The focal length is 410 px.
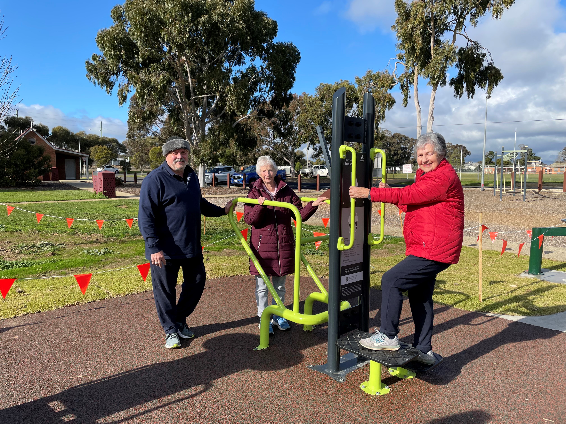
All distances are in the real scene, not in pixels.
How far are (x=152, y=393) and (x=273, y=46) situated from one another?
25328 millimetres

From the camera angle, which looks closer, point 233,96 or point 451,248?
point 451,248

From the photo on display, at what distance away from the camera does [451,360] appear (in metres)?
3.51

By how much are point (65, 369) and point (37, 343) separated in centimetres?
69

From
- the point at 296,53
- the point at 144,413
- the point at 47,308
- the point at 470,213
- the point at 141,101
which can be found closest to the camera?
the point at 144,413

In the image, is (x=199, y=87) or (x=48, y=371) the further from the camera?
(x=199, y=87)

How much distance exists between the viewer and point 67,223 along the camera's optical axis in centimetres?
1006

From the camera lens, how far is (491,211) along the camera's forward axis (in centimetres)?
1602

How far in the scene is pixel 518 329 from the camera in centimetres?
421

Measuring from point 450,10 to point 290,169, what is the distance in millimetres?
28911

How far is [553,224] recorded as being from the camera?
40.4 ft

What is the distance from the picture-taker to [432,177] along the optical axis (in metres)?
2.87

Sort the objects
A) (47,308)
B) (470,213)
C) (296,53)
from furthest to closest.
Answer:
(296,53)
(470,213)
(47,308)

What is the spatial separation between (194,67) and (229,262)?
20.5 m

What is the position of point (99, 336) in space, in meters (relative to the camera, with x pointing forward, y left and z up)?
(3.94, 1.75, -1.19)

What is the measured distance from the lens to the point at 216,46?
22859 millimetres

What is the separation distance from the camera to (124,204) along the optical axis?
16.2m

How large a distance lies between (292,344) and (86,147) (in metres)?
80.4

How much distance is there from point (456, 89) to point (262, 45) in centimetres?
1272

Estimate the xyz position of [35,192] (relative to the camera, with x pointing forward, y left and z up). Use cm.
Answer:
(2188, 1313, 105)

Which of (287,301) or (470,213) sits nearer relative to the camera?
(287,301)

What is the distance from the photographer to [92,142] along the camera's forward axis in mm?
77062

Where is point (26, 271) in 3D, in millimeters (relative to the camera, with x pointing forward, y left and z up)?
(6145, 3819, -893)
